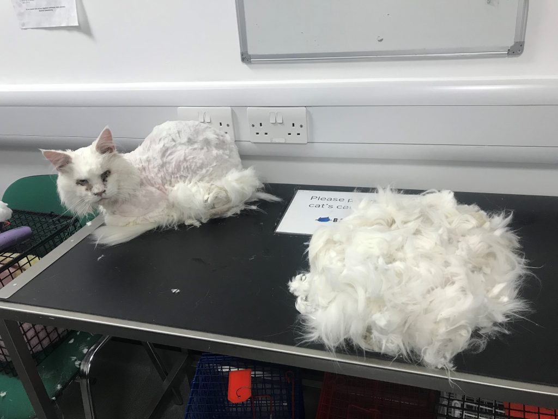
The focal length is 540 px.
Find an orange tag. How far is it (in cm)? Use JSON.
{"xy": [240, 385], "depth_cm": 103.5}
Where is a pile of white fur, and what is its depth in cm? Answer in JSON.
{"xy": [411, 279], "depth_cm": 83.9}
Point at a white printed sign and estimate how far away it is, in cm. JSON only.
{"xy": [317, 210], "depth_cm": 116.5}
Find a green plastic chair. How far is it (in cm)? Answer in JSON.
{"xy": [37, 196], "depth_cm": 143.0}
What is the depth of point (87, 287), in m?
0.977
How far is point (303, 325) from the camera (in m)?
0.862
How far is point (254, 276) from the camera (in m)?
0.971
